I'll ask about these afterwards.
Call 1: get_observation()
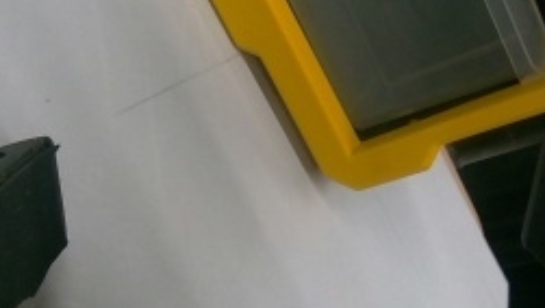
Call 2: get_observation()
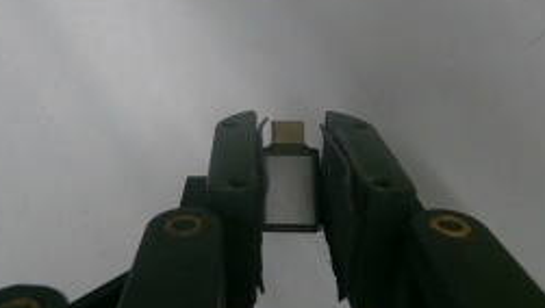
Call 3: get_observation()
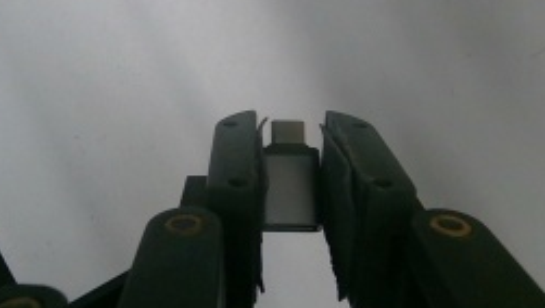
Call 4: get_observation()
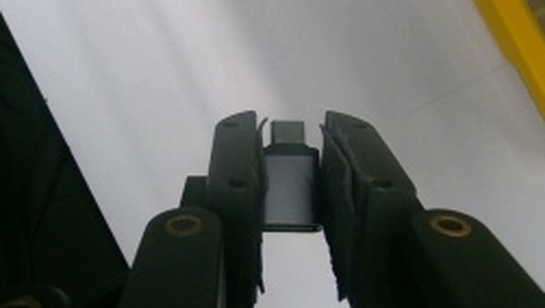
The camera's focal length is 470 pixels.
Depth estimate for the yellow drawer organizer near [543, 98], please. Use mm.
The camera is 286 millimeters from the yellow drawer organizer near [543, 98].
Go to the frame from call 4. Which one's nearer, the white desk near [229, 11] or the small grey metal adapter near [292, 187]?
The closer one is the small grey metal adapter.
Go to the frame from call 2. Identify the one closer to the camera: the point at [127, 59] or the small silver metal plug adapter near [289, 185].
It's the small silver metal plug adapter near [289, 185].
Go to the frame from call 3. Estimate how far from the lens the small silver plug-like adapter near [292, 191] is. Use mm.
Estimated at 108 millimeters.
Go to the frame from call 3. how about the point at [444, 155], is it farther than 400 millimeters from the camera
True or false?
False.
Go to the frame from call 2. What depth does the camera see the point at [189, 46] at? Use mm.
Approximately 144 millimeters.
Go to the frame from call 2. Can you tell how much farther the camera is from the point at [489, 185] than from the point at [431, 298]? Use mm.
The point at [489, 185] sits 74 millimeters further back.
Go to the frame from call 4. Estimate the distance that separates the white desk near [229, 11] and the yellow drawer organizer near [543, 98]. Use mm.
It's about 203 millimeters.
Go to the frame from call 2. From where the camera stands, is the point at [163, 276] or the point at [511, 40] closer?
That would be the point at [163, 276].
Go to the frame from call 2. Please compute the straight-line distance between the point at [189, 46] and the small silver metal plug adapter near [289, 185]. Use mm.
About 61 millimeters.
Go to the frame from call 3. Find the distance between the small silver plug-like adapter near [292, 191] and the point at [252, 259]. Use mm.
approx 31 millimeters
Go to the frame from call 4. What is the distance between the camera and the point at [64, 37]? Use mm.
About 319 millimeters.
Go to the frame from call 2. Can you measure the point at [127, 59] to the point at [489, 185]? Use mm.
Estimated: 114 millimeters.
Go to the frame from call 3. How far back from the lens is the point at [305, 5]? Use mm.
The depth is 171 millimeters.
